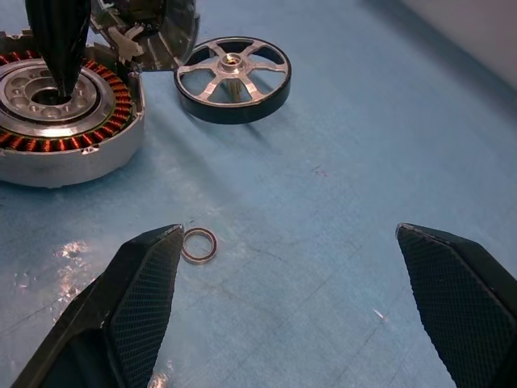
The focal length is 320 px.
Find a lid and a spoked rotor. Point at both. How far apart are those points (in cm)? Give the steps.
Lid: pixel (157, 32), depth ≈ 16.6 cm
Spoked rotor: pixel (233, 77), depth ≈ 22.3 cm
Gap in the image plane ≈ 3.6 cm
Depth gap = 22.3 − 16.6 = 5.7 cm
Total distance = √(gap in the image plane² + depth gap²) = √(3.6² + 5.7²) = 6.7 cm
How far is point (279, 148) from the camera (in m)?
0.237
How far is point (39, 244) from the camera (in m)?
0.152
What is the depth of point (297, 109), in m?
0.270
